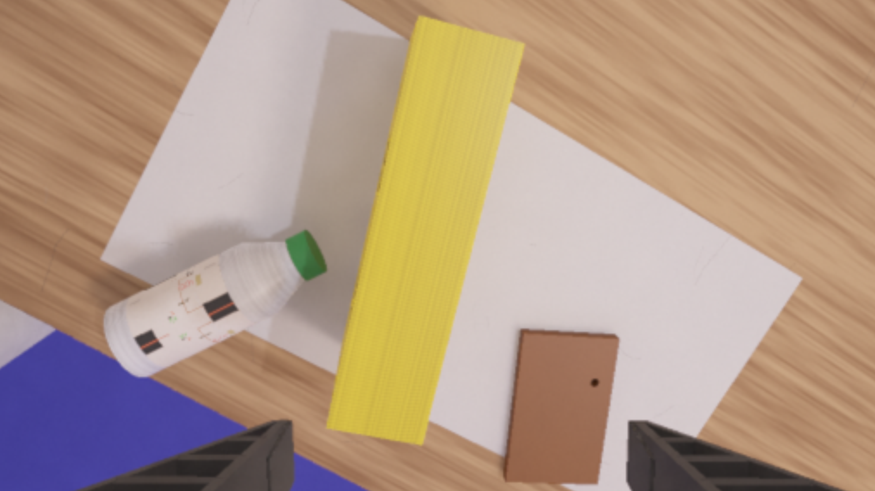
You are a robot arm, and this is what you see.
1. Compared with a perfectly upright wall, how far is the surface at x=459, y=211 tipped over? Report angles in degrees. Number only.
90
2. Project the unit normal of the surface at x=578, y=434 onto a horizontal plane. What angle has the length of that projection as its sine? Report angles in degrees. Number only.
0
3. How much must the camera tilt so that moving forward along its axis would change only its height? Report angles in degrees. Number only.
13
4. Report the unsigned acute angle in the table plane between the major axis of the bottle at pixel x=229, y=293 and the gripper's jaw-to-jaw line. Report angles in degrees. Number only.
25
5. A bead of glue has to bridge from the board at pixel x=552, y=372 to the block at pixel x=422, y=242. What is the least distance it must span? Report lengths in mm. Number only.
69
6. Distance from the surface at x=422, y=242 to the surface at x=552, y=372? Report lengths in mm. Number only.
187
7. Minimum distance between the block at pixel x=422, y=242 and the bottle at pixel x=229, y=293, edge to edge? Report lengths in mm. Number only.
19
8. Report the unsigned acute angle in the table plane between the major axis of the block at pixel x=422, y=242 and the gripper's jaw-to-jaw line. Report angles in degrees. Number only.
76
